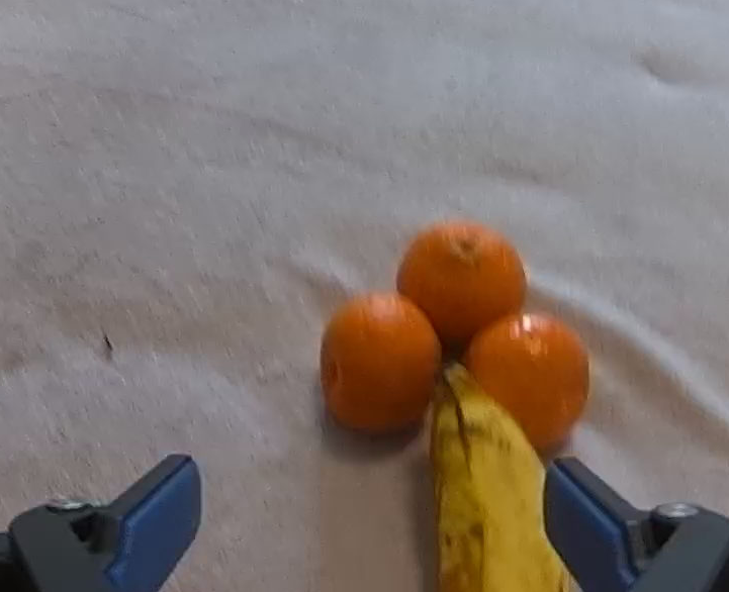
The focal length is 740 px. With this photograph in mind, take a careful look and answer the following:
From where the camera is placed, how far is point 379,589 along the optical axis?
0.741ft

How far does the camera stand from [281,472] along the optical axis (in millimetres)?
251

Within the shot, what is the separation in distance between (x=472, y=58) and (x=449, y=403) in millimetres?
250

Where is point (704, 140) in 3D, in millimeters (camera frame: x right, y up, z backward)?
(183, 83, -375)

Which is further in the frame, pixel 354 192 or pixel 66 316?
pixel 354 192

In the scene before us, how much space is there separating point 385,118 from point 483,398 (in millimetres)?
188

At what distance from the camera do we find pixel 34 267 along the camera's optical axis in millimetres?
300

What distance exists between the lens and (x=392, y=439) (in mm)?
259

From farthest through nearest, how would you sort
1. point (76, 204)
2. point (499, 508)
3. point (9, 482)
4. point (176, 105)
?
point (176, 105)
point (76, 204)
point (9, 482)
point (499, 508)

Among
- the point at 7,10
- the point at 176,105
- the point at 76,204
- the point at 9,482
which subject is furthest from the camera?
the point at 7,10

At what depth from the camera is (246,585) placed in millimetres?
224

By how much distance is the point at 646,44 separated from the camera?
0.436 m

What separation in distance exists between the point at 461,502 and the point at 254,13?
331mm

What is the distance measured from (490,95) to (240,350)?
199 millimetres

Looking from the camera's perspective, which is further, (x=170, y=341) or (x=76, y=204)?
(x=76, y=204)

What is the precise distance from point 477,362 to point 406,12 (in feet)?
0.888

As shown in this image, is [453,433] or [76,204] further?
[76,204]

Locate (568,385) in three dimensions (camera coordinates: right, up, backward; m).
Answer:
(0.067, -0.029, -0.243)

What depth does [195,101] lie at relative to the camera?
37.2 cm

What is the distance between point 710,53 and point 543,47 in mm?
121

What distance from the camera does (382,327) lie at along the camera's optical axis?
247mm

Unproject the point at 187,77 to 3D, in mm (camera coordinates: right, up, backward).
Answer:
(-94, 116, -385)

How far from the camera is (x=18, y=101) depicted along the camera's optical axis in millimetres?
369
